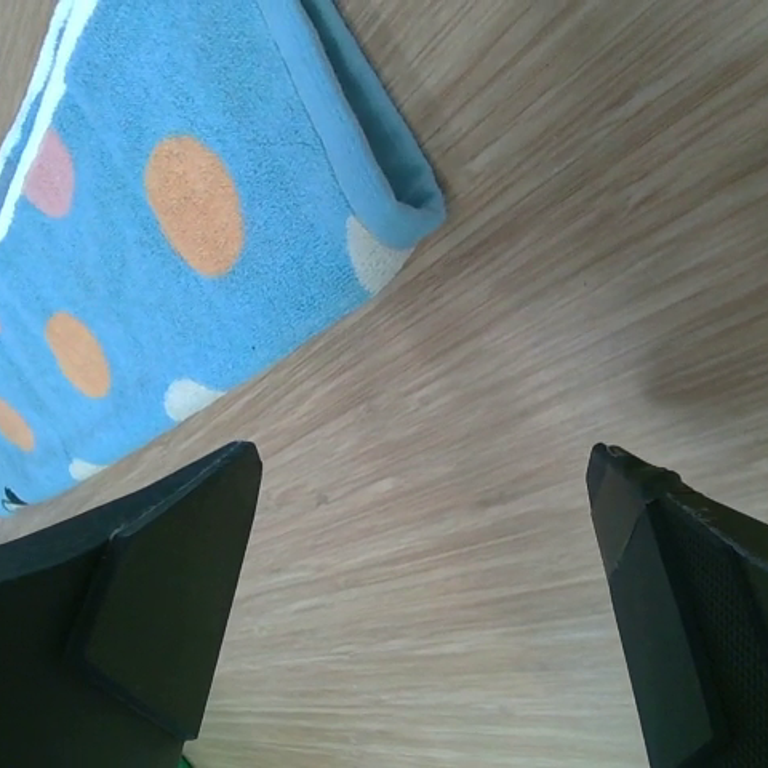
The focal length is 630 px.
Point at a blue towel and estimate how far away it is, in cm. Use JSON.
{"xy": [212, 183], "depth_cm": 19.6}
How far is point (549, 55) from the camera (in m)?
0.13
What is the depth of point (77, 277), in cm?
26.6
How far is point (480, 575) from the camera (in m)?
0.22
